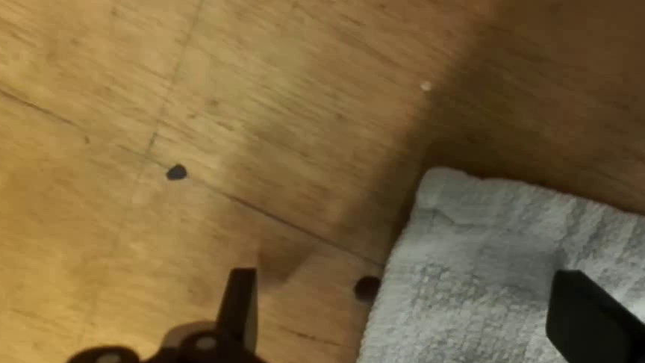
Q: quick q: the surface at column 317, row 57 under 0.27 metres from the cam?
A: Yes.
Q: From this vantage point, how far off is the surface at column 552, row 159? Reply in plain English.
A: The depth is 0.16 metres.
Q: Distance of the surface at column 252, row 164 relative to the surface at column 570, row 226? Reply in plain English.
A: Around 0.10 metres, point to point.
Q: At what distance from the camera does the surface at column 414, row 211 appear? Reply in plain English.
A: Estimated at 0.17 metres.
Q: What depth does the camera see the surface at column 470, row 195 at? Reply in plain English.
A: 0.16 metres, roughly.
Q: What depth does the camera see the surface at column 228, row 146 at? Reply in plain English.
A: Close to 0.16 metres.
